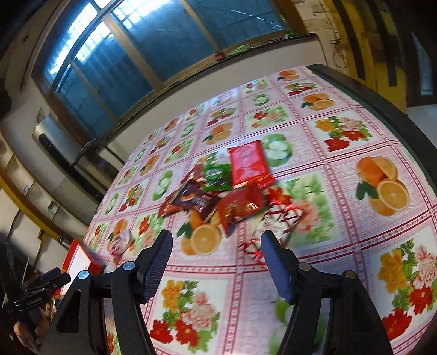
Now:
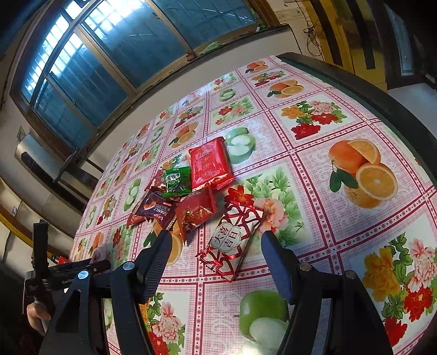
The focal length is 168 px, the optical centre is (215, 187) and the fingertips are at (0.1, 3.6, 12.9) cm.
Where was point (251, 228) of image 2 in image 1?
[291, 224]
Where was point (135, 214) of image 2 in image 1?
[171, 204]
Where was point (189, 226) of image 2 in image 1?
[231, 219]
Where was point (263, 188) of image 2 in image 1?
[300, 191]
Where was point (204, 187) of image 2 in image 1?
[246, 184]
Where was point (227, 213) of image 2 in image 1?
[270, 210]
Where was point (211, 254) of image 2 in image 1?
[253, 245]
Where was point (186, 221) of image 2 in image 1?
[231, 214]
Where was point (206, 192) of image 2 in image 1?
[251, 190]
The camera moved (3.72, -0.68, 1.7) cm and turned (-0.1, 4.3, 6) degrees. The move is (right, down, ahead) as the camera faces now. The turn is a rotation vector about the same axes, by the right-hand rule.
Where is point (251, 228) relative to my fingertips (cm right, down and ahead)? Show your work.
In image 1: (291, 224)
Lens distortion: too large to triangulate
Depth by eye: about 14.3 cm
Right of the camera = (x - centre x) * depth / focal length = (251 - 215) * 14.3 / 168 = 3.1 cm
Down from the camera = (y - centre y) * depth / focal length = (228 - 187) * 14.3 / 168 = 3.5 cm
Offset = (right, down, depth) - fingertips = (3.1, 3.5, 14.3) - (0.1, 3.6, 12.9) = (3.0, -0.1, 1.4) cm
Between the fingers? maybe
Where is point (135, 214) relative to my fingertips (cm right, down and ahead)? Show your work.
In image 1: (171, 204)
Lens distortion: too large to triangulate
Depth by eye: about 23.3 cm
Right of the camera: about -12.3 cm
Down from the camera: about 4.1 cm
Offset = (right, down, depth) - fingertips = (-12.3, 4.1, 23.3) - (0.1, 3.6, 12.9) = (-12.4, 0.5, 10.4) cm
Between the fingers? no
